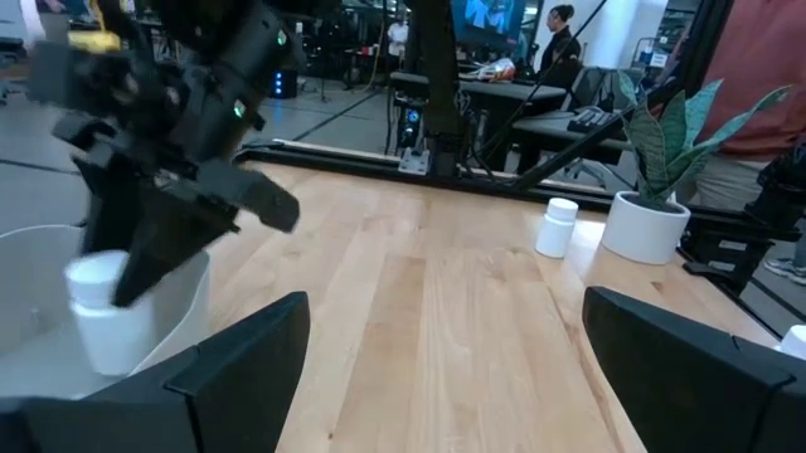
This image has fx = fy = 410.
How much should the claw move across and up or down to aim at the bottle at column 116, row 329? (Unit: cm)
Left: 18.3 cm and down: 8.2 cm
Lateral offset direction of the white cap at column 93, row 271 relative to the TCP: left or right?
Left
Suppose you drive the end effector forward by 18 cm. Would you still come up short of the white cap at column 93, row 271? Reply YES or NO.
NO
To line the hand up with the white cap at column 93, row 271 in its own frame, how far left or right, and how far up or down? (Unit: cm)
Left: 19.4 cm and down: 4.8 cm
